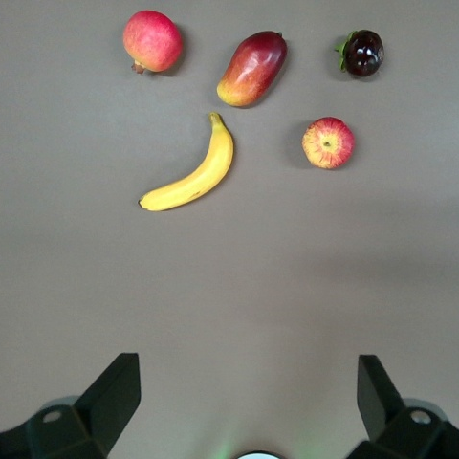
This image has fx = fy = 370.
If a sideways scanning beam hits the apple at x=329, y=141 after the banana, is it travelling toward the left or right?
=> right
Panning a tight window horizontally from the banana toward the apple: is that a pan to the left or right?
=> right
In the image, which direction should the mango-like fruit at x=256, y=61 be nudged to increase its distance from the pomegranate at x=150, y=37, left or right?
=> right
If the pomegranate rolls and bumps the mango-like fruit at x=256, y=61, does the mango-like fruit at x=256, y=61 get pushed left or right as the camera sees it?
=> right
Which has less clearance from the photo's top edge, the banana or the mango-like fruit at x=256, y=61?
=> the mango-like fruit
